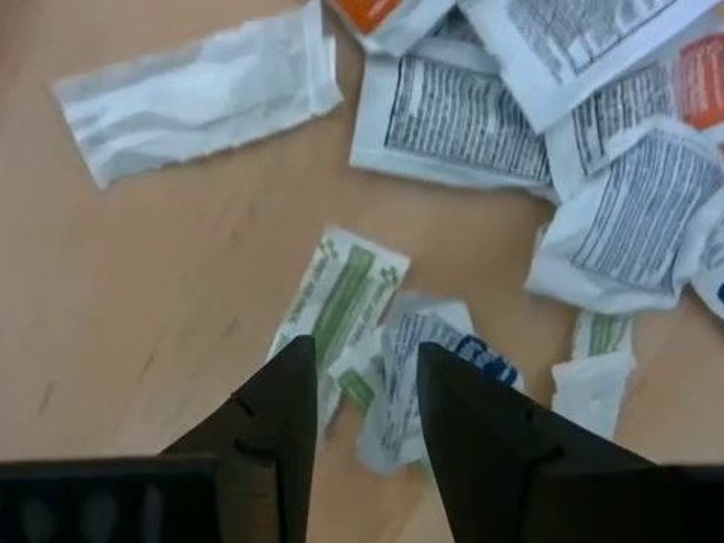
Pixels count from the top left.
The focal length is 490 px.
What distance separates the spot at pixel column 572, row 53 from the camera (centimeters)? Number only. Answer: 11.1
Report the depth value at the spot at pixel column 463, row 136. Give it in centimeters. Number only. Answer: 11.3
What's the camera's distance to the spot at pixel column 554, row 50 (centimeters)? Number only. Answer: 10.9
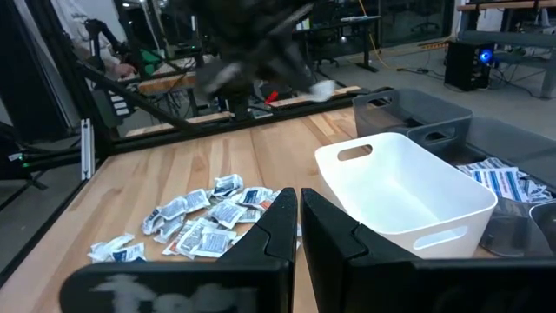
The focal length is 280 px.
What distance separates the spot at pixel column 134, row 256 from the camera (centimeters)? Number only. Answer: 38.2
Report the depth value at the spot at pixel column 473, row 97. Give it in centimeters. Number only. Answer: 282.8
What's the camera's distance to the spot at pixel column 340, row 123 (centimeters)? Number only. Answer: 70.6
